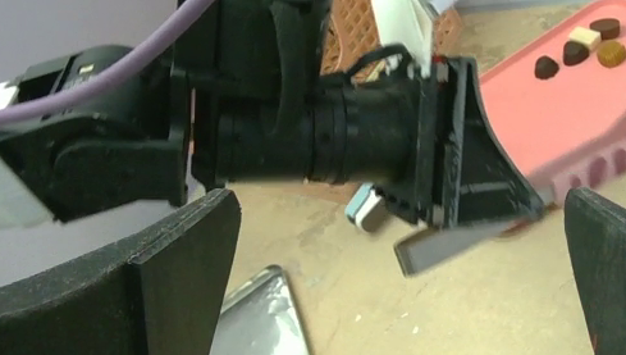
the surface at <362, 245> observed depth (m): 0.64
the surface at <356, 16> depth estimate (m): 0.73
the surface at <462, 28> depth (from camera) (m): 0.78
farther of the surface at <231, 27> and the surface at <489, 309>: surface at <489, 309>
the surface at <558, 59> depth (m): 0.63
